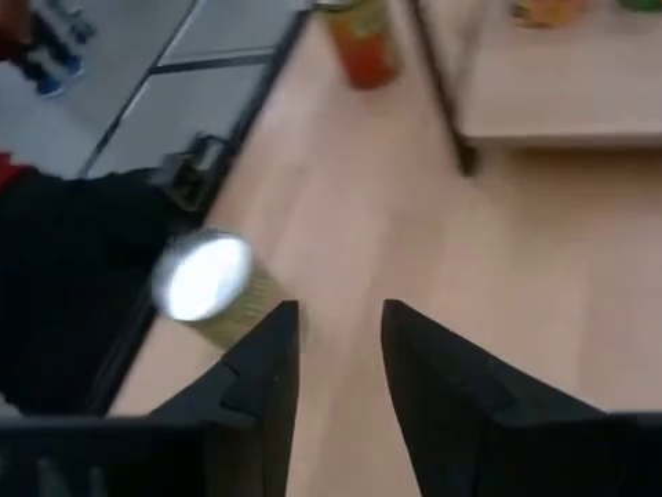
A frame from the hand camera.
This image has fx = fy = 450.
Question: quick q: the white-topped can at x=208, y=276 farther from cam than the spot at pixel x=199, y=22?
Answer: No

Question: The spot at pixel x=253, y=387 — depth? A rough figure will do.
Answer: Approx. 0.06 m

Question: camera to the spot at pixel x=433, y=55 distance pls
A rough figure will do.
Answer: Approx. 0.28 m

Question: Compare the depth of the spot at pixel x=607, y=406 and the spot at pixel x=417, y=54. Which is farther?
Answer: The spot at pixel x=417, y=54

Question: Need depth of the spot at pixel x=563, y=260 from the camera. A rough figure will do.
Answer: Approx. 0.31 m

